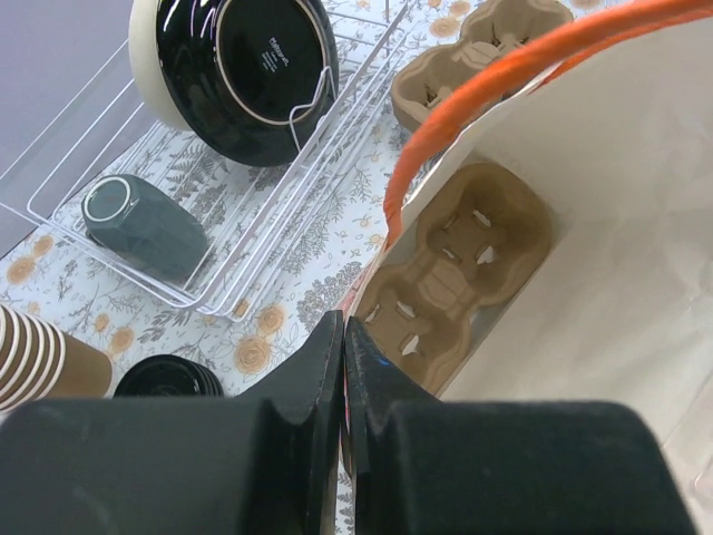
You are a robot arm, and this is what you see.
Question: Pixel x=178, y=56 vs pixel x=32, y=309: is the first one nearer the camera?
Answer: yes

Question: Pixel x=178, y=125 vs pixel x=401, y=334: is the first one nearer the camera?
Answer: no

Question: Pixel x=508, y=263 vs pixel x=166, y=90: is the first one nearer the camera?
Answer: yes

